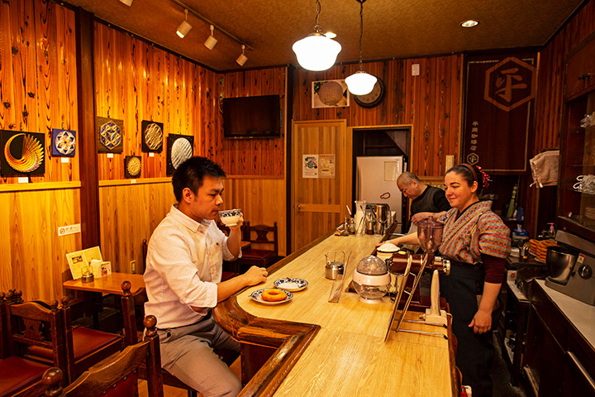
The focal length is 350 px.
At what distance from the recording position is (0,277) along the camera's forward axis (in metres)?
2.94

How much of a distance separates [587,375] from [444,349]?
0.95 m

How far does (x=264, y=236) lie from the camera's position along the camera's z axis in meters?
5.45

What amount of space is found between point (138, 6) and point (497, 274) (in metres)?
3.92

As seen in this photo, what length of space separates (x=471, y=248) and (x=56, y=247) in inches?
141

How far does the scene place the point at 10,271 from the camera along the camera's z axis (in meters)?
3.01

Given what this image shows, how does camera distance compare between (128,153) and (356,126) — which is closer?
(128,153)

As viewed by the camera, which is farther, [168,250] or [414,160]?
[414,160]

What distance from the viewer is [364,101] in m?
5.37

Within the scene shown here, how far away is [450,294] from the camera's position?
2.13 metres

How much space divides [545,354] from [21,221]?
411cm

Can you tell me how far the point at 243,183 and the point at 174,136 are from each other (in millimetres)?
1486

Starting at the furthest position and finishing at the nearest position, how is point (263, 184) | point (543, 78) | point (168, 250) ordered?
point (263, 184) > point (543, 78) > point (168, 250)

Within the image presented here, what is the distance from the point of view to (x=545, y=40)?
4449 millimetres

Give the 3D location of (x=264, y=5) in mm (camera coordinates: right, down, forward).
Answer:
(-328, -1941, 3566)

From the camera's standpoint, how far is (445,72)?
508cm

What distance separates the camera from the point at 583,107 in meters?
2.54

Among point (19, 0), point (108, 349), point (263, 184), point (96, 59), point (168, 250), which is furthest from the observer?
point (263, 184)

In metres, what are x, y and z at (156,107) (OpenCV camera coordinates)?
(-1.82, -1.18, 4.58)

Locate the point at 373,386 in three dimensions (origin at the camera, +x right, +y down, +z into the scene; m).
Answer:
(0.22, 0.55, 1.03)

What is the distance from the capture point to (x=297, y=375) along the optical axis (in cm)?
107

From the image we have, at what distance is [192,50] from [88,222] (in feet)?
8.78
